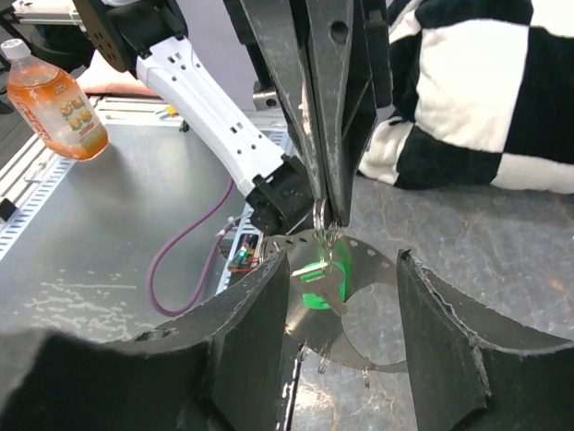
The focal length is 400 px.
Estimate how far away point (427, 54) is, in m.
0.538
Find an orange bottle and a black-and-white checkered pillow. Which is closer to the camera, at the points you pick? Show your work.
Orange bottle: at (48, 99), depth: about 61.3 cm
Black-and-white checkered pillow: at (568, 92), depth: about 48.7 cm
Depths: 48.7 < 61.3
Closer to the camera: black-and-white checkered pillow
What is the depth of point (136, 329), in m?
0.511
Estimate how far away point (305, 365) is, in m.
0.482
